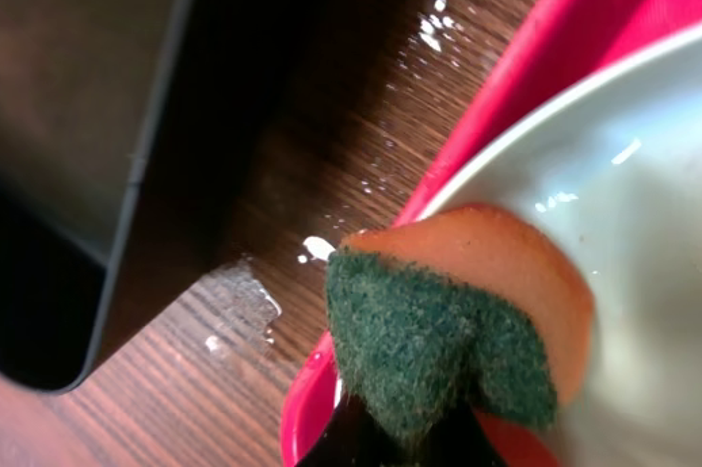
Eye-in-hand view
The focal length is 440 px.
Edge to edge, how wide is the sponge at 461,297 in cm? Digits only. 3.5
